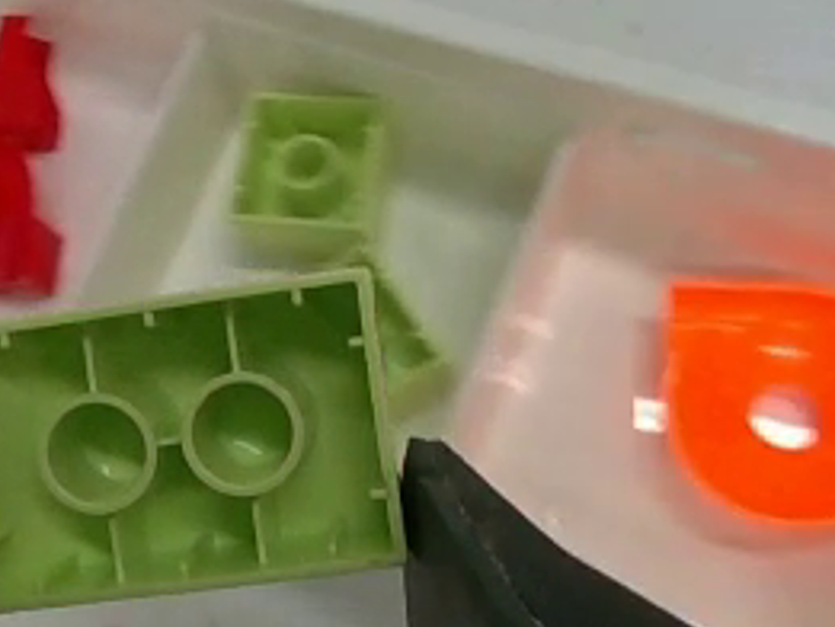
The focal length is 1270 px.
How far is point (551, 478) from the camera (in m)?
0.272
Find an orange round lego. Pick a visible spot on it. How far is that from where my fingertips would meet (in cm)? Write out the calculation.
Where the fingertips would meet: at (195, 474), depth ≈ 14.9 cm
Orange round lego: at (798, 395), depth ≈ 24.7 cm
Ahead = object depth − fingertip depth = 24.7 − 14.9 = 9.8 cm
Right of the fingertips ≈ 11.5 cm
Down from the fingertips ≈ -0.3 cm
Distance = √(ahead² + right² + down²) = √(9.8² + 11.5² + (-0.3)²) = 15.1 cm
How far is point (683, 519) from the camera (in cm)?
26.1
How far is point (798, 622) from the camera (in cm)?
24.9
